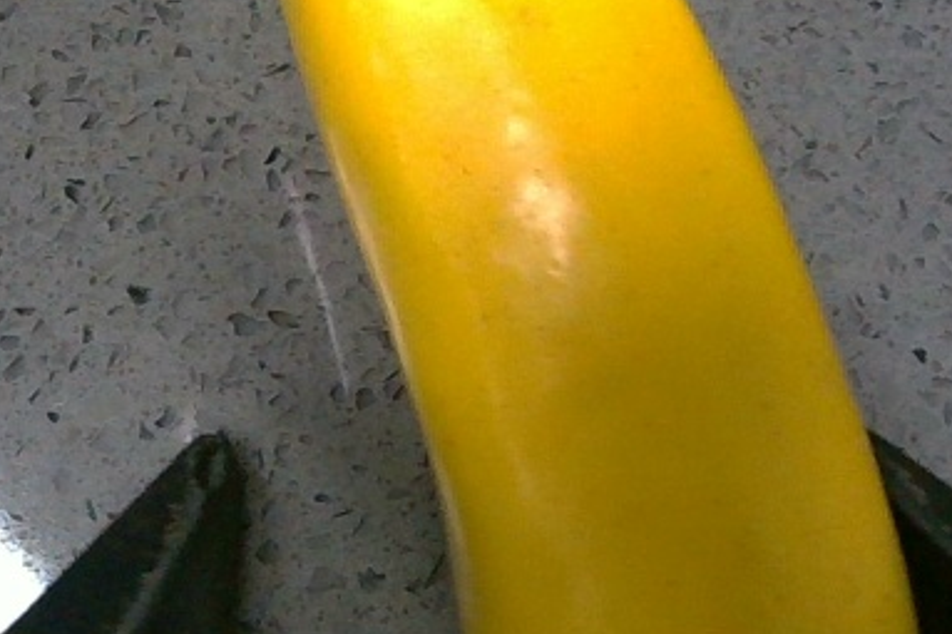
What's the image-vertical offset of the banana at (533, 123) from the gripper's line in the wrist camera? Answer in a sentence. Move 39 millimeters up.
